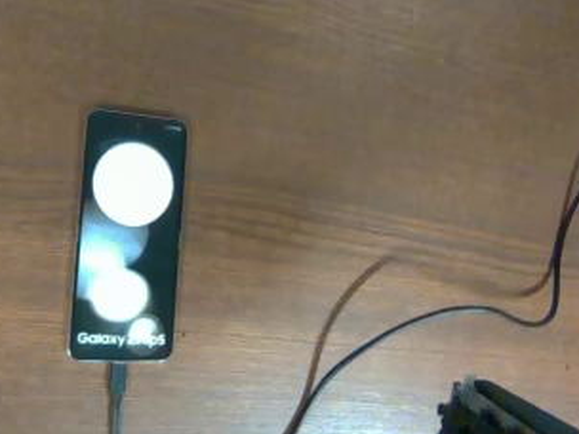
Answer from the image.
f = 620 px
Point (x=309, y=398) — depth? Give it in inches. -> 18.6
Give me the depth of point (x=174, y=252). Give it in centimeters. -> 41.9
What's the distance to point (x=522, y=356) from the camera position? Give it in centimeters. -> 57.3
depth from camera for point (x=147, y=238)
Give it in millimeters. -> 409
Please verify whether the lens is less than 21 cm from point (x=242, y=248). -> No.
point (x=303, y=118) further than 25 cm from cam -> Yes.
